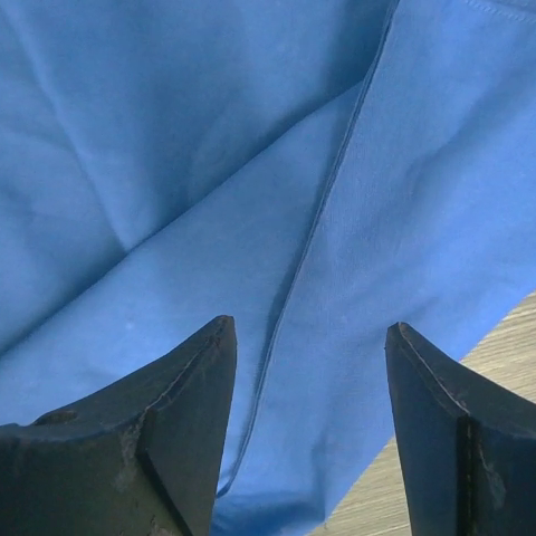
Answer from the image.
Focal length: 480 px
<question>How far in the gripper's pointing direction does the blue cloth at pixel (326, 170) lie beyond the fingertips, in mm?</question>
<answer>69</answer>
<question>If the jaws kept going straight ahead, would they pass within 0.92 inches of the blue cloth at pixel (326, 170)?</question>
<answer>Yes</answer>
